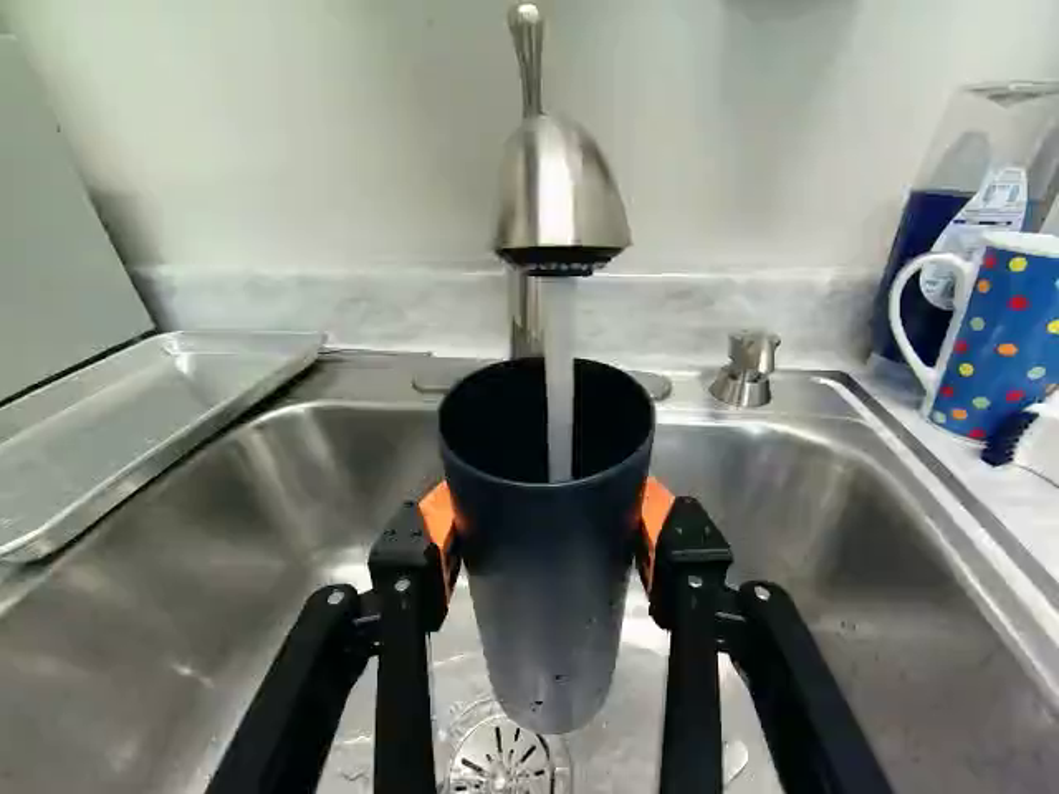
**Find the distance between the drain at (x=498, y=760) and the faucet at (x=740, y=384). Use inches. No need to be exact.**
That's roughly 15 inches.

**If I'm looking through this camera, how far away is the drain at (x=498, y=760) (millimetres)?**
Around 327 millimetres.

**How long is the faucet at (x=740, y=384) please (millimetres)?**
It measures roughly 70 millimetres.

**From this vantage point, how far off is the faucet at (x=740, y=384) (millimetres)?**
The depth is 366 millimetres.

